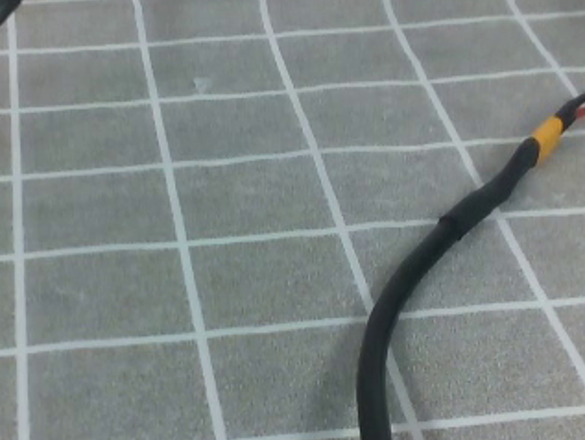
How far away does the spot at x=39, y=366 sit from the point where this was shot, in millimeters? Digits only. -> 290
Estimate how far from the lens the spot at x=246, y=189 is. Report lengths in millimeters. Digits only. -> 346
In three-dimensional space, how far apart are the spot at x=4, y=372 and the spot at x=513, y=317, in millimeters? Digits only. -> 136
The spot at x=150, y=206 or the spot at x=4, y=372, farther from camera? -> spot at x=150, y=206
